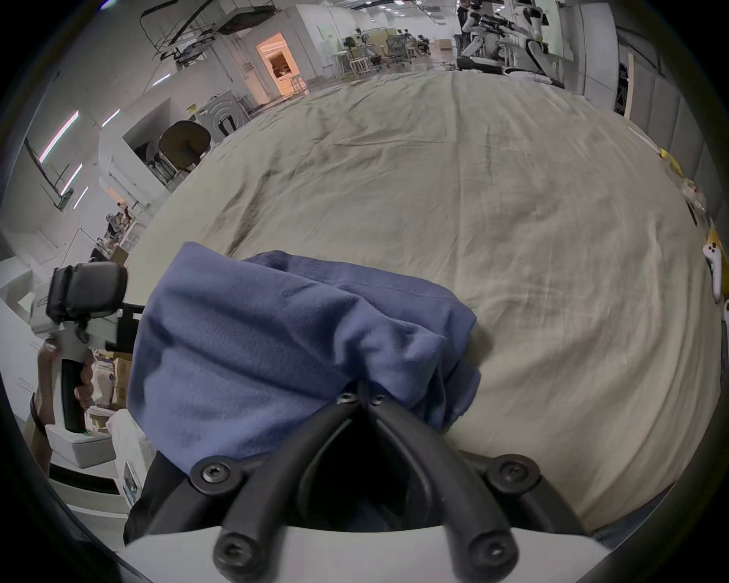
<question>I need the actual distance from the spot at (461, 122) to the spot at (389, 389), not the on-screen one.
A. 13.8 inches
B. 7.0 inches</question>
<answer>A.</answer>
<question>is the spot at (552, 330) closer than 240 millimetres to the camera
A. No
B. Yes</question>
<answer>B.</answer>
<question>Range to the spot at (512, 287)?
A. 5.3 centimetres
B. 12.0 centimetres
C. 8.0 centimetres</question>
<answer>B.</answer>
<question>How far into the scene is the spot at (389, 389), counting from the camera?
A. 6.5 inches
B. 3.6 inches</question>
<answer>B.</answer>
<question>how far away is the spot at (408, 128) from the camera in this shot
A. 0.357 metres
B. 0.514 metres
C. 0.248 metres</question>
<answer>C.</answer>
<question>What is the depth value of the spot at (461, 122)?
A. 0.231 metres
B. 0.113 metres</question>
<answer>A.</answer>
